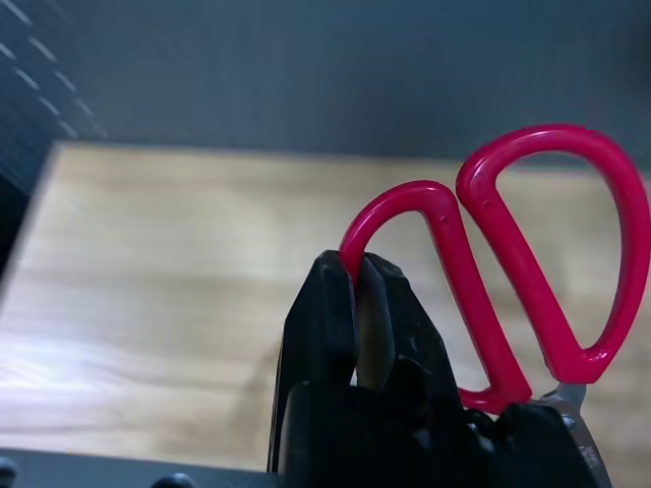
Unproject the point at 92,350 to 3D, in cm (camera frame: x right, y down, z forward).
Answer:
(-14.4, 6.5, 25.2)

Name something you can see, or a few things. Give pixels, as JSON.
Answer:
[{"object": "red-handled scissors", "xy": [529, 255]}]

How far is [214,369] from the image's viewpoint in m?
0.246

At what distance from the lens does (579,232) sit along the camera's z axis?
0.276 meters

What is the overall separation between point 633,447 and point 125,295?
0.319 metres

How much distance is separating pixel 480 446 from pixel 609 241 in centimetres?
27.5

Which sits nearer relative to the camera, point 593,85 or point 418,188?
point 418,188

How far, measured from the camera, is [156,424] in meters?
0.235

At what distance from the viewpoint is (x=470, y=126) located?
295 millimetres

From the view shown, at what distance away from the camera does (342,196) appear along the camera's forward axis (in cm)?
29.1

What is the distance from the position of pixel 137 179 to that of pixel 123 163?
0.020 m

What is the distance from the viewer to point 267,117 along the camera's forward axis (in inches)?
11.25

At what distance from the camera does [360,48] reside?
0.760 ft

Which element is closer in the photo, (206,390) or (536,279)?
(536,279)

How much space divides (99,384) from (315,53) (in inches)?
9.36

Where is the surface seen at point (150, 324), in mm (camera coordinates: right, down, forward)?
(-110, 50, 257)

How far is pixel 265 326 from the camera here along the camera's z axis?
0.256 metres
